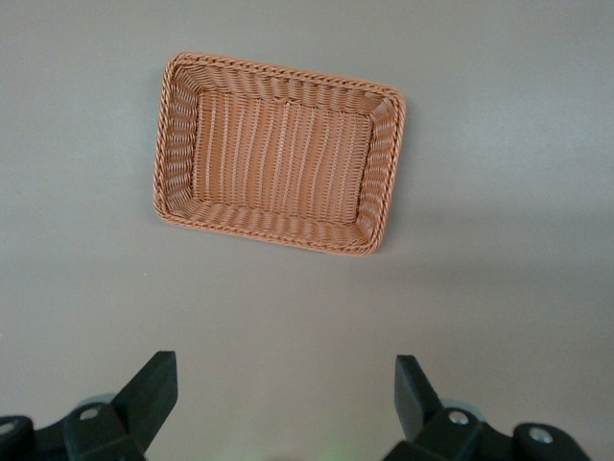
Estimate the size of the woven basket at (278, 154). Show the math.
Real size ~ 34.3 cm
Edges: (158, 133), (394, 175)
Size in the image = sqrt((394 - 158)**2 + (175 - 133)**2) = 240 px
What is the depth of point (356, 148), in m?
0.583
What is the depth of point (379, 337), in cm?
64.1
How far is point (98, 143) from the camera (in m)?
0.599
